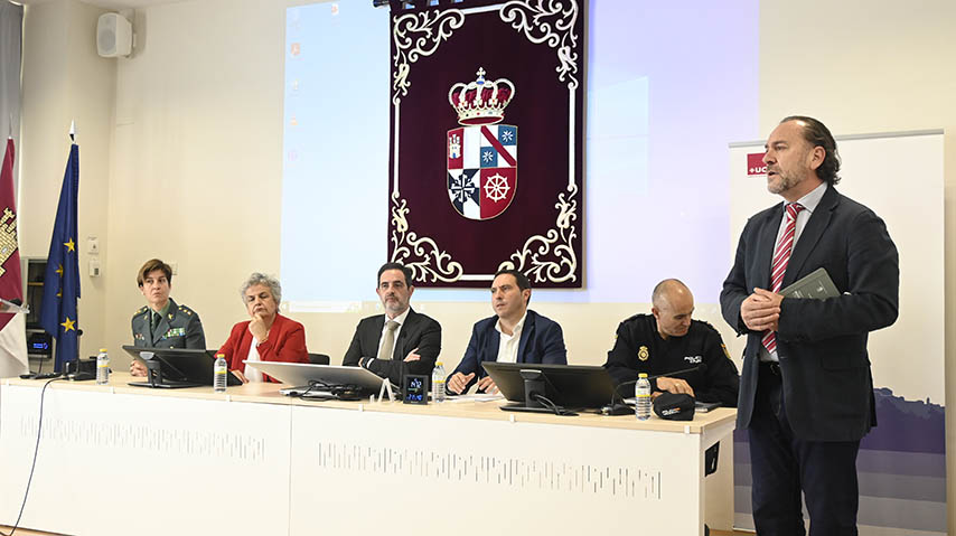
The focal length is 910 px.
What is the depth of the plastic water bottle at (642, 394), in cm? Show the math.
Opposite edges: (643, 373), (643, 420)
True size ≈ 15.3 cm
Apparent size = 420 - 373 = 47 px
Depth = focal length · true size / apparent size = 910 · 15.3 / 47 = 296.2 cm
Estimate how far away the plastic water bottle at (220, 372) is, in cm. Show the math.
Opposite edges: (220, 353), (220, 392)
True size ≈ 16.2 cm
Apparent size = 392 - 353 = 39 px
Depth = focal length · true size / apparent size = 910 · 16.2 / 39 = 378.0 cm
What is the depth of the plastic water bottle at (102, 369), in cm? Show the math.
Opposite edges: (103, 348), (102, 385)
True size ≈ 16.5 cm
Apparent size = √((103 - 102)² + (385 - 348)²) = 37 px
Depth = focal length · true size / apparent size = 910 · 16.5 / 37 = 405.8 cm
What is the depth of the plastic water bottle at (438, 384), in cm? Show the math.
Opposite edges: (439, 361), (438, 403)
True size ≈ 15.8 cm
Apparent size = √((439 - 438)² + (403 - 361)²) = 42 px
Depth = focal length · true size / apparent size = 910 · 15.8 / 42 = 342.3 cm
